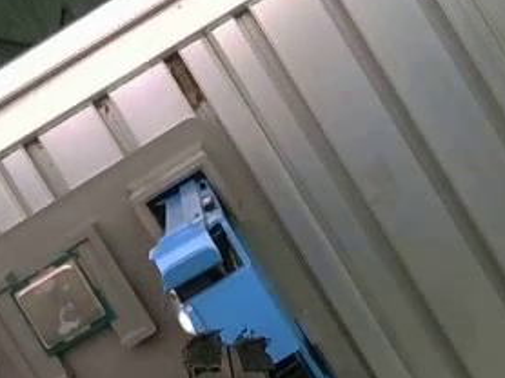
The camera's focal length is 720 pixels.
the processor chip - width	3.3 cm
